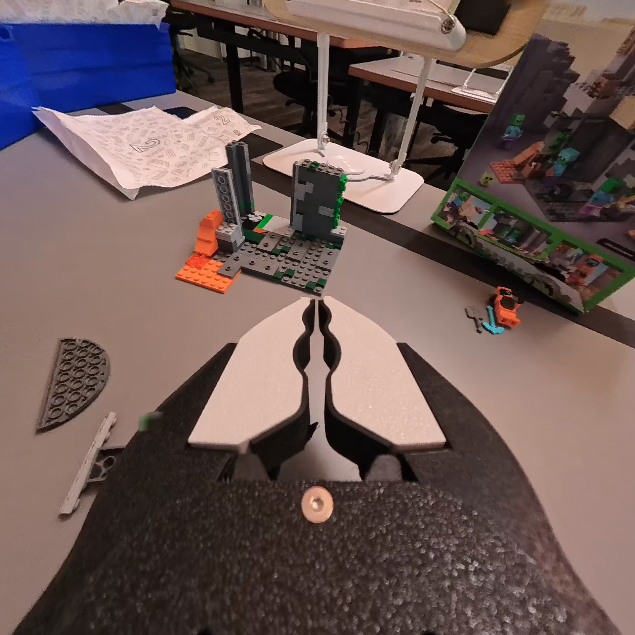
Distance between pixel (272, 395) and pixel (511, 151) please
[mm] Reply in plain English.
Taking depth into account, pixel (272, 395) and pixel (511, 151) are 335 millimeters apart.
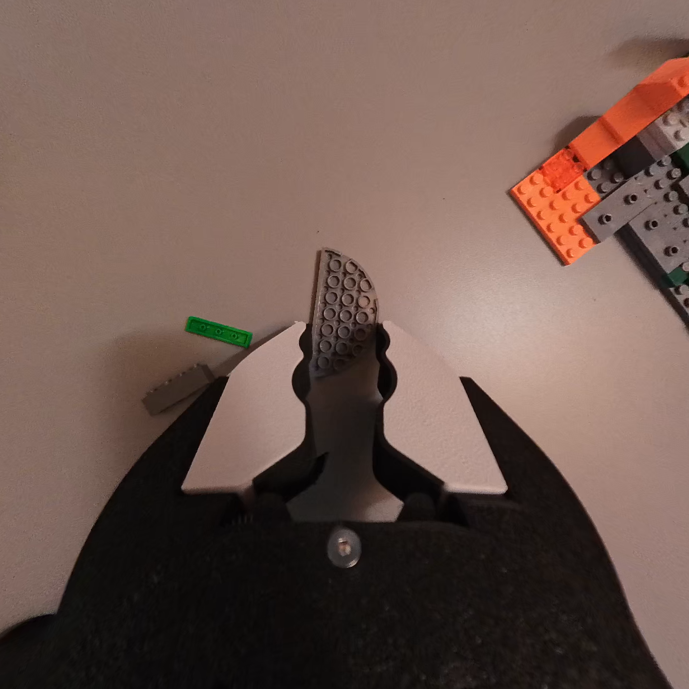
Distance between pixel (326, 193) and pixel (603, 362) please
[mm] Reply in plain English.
Taking depth into account, pixel (326, 193) and pixel (603, 362) are 169 millimeters apart.
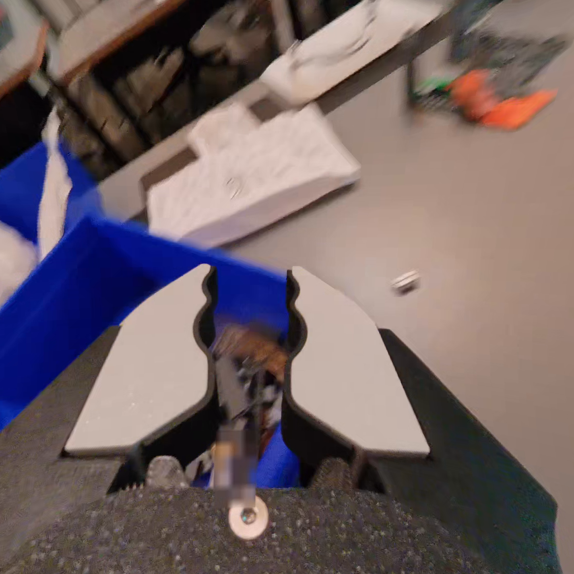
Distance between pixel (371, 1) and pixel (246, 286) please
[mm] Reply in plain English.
Taking depth into account, pixel (371, 1) and pixel (246, 286) are 537 millimeters apart.
